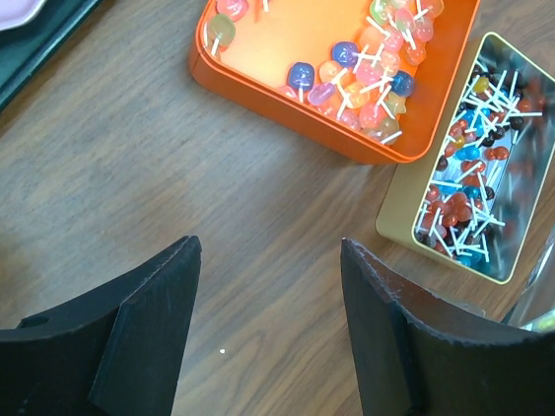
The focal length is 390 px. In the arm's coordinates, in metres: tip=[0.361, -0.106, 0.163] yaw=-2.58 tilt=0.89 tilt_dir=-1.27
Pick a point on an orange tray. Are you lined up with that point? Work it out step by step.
Orange tray: pixel (316, 16)
Where the gripper would land, going straight down: (218, 217)
Offset right in the picture ~ 0.079 m
Offset up in the picture ~ 0.163 m
Picture right, in the arm's axes = (cos(yaw), sin(yaw)) = (cos(-2.58), sin(-2.58)) = (-0.846, -0.533)
Picture up, in the arm's axes = (-sin(yaw), cos(yaw)) = (0.533, -0.846)
Move = offset right * picture right + offset up * picture up = 0.079 * (-0.846, -0.533) + 0.163 * (0.533, -0.846) = (0.020, -0.180) m
Target = tip + move = (0.361, -0.106) + (0.020, -0.180) = (0.381, -0.286) m
Distance to move = sqrt(0.020**2 + (-0.180)**2) = 0.181 m
Lined up (within 0.02 m)? 0.181 >= 0.02, so no
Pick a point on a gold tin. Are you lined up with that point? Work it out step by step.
Gold tin: pixel (522, 178)
Where the gripper would land, going straight down: (218, 217)
Offset right in the picture ~ 0.301 m
Offset up in the picture ~ 0.032 m
Picture right, in the arm's axes = (cos(yaw), sin(yaw)) = (cos(-2.58), sin(-2.58)) = (-0.846, -0.533)
Picture up, in the arm's axes = (-sin(yaw), cos(yaw)) = (0.533, -0.846)
Move = offset right * picture right + offset up * picture up = 0.301 * (-0.846, -0.533) + 0.032 * (0.533, -0.846) = (-0.238, -0.188) m
Target = tip + move = (0.361, -0.106) + (-0.238, -0.188) = (0.123, -0.294) m
Distance to move = sqrt((-0.238)**2 + (-0.188)**2) = 0.303 m
Lined up (within 0.02 m)? 0.303 >= 0.02, so no
